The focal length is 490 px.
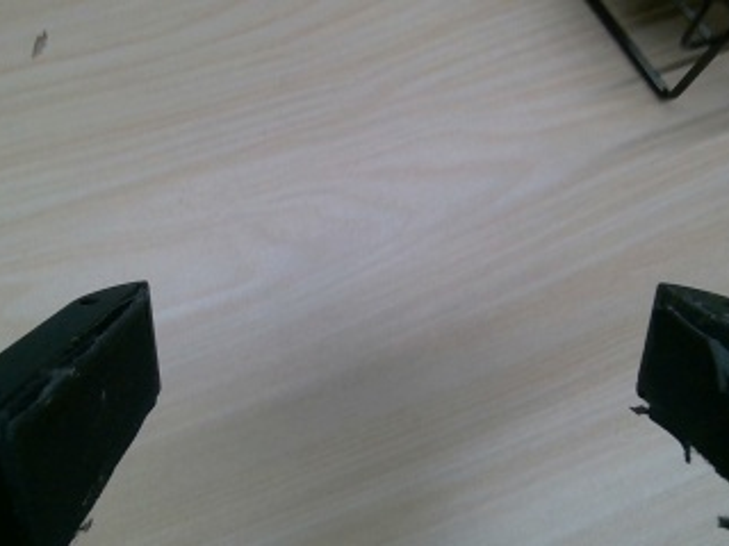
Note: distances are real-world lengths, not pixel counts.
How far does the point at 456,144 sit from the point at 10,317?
7.62 inches

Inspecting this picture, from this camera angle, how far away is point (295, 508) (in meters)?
0.165

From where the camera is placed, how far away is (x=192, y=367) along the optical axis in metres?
0.180

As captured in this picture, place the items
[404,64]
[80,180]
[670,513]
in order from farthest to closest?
[404,64], [80,180], [670,513]

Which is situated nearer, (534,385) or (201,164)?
(534,385)

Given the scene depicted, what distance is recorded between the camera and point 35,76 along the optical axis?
22.3cm

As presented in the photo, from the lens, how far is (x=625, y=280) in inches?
7.76

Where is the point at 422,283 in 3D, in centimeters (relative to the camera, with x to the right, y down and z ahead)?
(2.3, 0.4, 19.4)

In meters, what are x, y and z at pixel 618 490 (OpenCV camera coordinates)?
(0.087, 0.075, 0.170)

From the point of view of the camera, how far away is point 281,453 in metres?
0.171

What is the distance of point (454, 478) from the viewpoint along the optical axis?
0.557 feet

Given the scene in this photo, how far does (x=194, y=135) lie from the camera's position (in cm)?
21.4

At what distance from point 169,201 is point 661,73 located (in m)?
0.231

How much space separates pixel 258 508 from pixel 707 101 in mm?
258

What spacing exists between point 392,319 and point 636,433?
3.75 inches

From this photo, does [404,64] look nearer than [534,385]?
No

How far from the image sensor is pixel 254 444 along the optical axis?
0.171 meters
